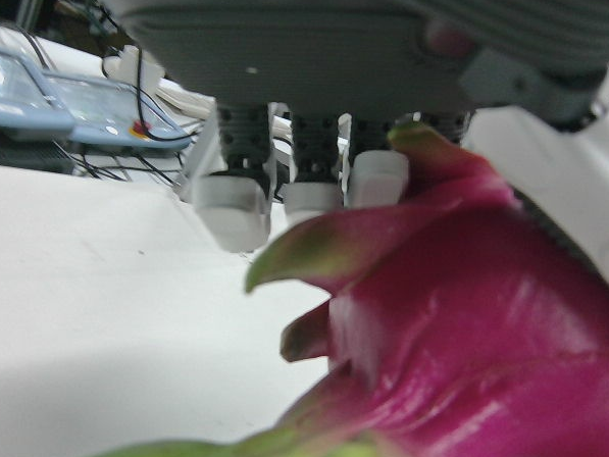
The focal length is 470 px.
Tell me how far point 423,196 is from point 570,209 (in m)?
0.040

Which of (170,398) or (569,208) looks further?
(170,398)

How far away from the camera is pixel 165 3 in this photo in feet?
0.260

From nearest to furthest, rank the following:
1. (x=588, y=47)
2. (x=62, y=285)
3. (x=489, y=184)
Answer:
(x=588, y=47) → (x=489, y=184) → (x=62, y=285)

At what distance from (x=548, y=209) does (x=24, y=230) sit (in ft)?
1.362

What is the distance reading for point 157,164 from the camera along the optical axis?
2.529ft

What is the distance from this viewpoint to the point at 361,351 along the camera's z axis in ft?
0.334

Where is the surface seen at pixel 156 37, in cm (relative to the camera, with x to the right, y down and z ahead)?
(-2.6, -3.4, 8.4)

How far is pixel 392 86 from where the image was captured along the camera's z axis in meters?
0.089

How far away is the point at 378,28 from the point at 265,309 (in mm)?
402

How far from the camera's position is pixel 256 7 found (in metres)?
0.076

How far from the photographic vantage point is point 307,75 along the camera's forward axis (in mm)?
89

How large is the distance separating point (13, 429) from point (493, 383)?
0.266 m

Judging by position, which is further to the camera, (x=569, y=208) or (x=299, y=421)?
(x=299, y=421)

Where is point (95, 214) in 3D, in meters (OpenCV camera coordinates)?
(-0.202, -0.013, 0.459)

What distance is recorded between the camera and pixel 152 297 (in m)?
0.397

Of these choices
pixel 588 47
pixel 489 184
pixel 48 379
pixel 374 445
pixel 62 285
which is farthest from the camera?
pixel 62 285

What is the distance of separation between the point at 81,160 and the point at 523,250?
0.636m

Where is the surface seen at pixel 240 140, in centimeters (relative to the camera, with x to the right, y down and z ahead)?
(-1.9, -2.6, 13.7)

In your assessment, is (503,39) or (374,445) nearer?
(503,39)

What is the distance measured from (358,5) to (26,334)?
319mm

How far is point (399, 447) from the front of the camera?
8.7 cm

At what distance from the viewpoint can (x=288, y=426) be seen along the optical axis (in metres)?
0.100
